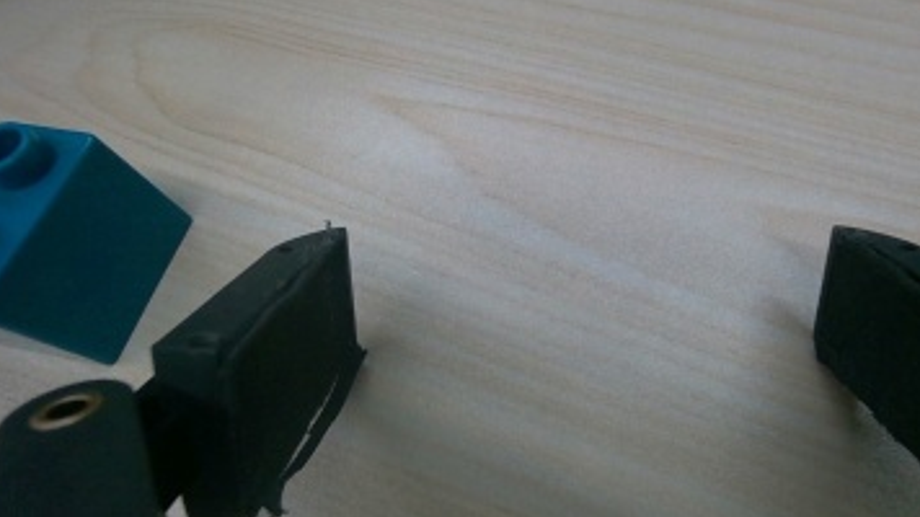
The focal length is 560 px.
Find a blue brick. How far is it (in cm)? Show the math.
Location: (65, 228)
Opposite edges: (33, 337), (100, 144)
Span in the image = sqrt((100 - 33)**2 + (337 - 144)**2) = 204 px
Real span ~ 3.2 cm
Depth = focal length * real span / span in the image = 560 * 3.2 / 204 = 8.8 cm
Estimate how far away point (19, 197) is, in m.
0.086
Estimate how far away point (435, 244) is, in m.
0.112
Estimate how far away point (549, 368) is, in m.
0.100
